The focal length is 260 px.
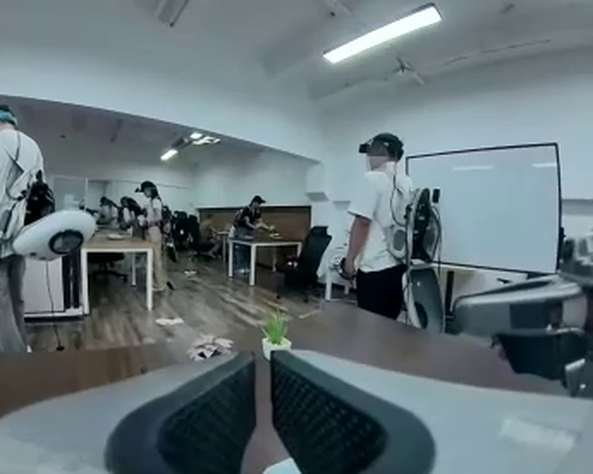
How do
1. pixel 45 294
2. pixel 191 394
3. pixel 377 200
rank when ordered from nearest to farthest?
pixel 191 394, pixel 377 200, pixel 45 294

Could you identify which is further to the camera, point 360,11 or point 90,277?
point 90,277

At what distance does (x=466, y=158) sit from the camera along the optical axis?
1793mm

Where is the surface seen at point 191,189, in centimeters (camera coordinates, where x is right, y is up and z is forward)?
(-224.8, 101.8, 523.2)

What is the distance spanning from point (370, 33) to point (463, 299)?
8.367 feet

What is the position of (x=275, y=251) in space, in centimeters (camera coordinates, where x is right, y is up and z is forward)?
(-37.8, -27.7, 483.8)

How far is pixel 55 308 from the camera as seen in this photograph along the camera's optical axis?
1764 millimetres

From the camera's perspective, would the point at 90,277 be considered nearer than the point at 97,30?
No

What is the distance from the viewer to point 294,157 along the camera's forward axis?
3882mm

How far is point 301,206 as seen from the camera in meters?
4.553

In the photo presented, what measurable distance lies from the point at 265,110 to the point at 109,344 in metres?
3.240

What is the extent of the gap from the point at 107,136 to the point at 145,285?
302.2 cm

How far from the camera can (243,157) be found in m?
5.410

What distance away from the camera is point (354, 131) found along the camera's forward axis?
3679 mm

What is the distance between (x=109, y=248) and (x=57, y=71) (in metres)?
1.870

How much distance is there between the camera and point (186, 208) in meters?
5.189

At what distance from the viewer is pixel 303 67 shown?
3239 millimetres

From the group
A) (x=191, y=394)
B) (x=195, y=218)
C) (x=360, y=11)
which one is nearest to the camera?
(x=191, y=394)

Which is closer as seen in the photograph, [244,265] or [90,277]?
[90,277]

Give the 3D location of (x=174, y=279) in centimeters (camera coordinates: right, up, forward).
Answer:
(-195.9, -71.1, 389.9)

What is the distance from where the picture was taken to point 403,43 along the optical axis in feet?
8.008

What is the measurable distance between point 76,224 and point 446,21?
3554 mm

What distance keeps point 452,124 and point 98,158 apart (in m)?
5.631
